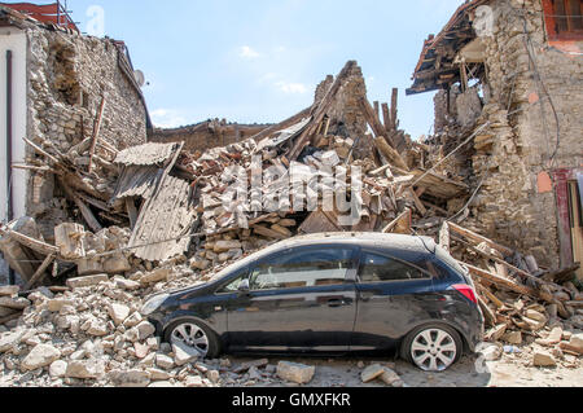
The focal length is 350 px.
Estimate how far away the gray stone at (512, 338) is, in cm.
517.8
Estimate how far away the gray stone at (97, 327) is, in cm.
496.5
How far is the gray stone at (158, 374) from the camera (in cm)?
411.7
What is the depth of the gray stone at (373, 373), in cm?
407.4
